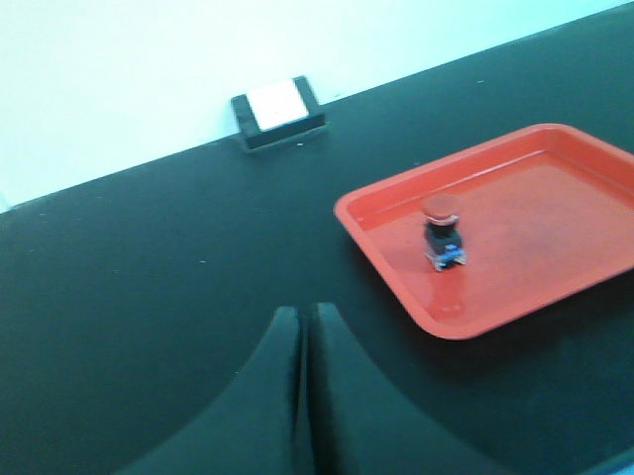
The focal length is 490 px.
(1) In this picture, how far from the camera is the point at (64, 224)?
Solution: 764mm
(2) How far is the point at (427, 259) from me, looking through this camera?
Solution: 531mm
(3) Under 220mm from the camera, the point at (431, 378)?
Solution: No
